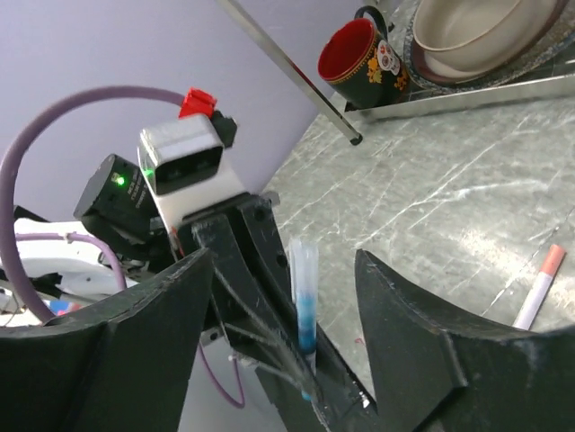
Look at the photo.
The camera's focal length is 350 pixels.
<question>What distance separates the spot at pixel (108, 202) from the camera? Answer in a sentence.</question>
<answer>The spot at pixel (108, 202) sits about 25.3cm away.</answer>
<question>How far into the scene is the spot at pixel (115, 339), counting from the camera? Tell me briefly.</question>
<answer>Looks like 7.1cm.</answer>
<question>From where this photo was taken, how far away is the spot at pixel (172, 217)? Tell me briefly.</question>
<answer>22.1cm from the camera.</answer>
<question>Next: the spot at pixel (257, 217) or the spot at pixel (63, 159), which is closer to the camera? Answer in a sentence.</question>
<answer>The nearer one is the spot at pixel (257, 217).</answer>
